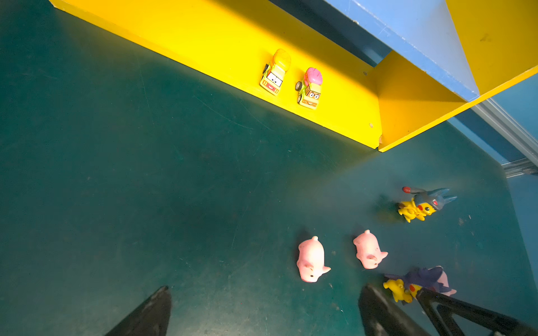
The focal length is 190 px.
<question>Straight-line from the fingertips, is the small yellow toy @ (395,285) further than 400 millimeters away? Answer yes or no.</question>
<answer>no</answer>
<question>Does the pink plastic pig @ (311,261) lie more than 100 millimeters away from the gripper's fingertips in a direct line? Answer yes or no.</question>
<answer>yes</answer>
